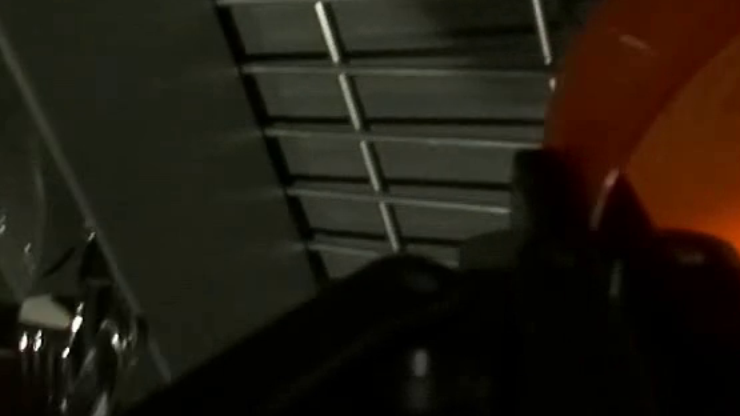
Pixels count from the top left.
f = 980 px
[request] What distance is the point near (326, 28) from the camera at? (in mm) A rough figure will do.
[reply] 367mm.
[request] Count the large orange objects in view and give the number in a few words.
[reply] One orange object
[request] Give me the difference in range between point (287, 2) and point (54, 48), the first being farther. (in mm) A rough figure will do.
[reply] 68mm.
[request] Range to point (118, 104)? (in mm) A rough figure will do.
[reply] 325mm.
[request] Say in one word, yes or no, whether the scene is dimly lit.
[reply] Yes
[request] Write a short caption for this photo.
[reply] A dim, blurry close-up shows a metal wire grid beside a glossy orange object and dark shapes.
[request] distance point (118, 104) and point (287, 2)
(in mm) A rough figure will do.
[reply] 79mm.
